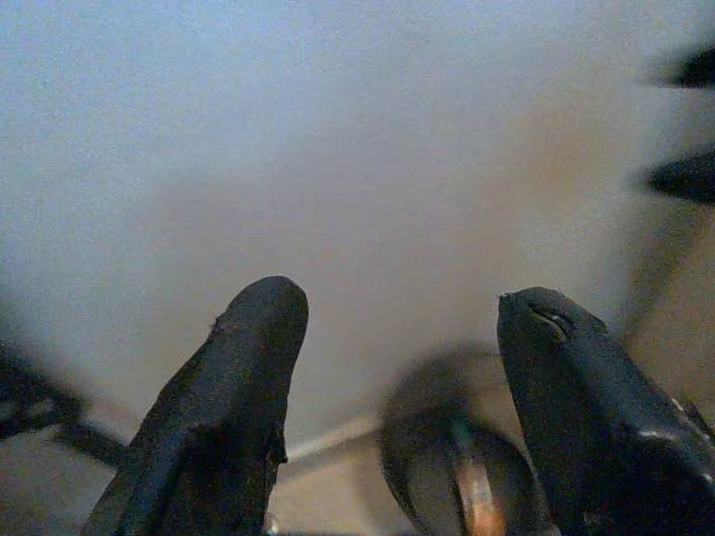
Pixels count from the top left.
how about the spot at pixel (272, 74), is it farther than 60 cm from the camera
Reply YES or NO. NO
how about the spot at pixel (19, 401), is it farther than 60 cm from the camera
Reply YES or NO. NO
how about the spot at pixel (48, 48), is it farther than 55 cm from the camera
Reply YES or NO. NO
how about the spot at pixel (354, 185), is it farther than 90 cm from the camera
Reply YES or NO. NO
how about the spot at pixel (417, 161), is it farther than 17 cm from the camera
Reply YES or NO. YES
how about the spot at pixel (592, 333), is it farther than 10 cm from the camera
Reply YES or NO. NO
